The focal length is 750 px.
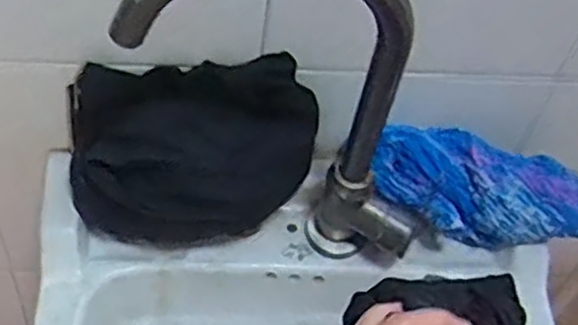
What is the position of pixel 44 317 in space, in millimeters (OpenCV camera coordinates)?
(-201, 127, 609)

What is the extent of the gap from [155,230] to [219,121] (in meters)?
0.117

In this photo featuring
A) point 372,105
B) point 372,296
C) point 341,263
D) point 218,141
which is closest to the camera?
point 372,296

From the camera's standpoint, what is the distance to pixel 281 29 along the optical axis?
60.2 cm

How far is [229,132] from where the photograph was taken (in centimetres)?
61.3

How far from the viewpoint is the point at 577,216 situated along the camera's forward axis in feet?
2.166

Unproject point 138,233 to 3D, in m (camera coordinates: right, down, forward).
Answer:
(-0.131, 0.062, 0.645)

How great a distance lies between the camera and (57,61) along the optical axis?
1.945 feet

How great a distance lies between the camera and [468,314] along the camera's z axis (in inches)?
17.50

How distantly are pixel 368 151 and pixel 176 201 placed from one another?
0.168m

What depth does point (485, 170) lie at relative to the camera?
65.7 cm

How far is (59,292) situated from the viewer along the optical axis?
62.0cm

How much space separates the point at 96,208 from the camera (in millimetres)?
622

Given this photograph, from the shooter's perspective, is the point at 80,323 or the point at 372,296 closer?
the point at 372,296

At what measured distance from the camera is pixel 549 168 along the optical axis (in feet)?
2.156

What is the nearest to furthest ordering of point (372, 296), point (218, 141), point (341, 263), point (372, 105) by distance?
point (372, 296) < point (372, 105) < point (218, 141) < point (341, 263)

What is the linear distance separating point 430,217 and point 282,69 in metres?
0.183

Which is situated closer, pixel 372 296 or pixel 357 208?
pixel 372 296

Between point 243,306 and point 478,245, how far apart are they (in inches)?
8.81

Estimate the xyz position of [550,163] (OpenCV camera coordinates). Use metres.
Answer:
(0.226, 0.001, 0.664)

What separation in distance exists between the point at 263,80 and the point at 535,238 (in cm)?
27.6

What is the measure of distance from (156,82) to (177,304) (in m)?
0.215

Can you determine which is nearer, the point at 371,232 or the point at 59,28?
the point at 59,28
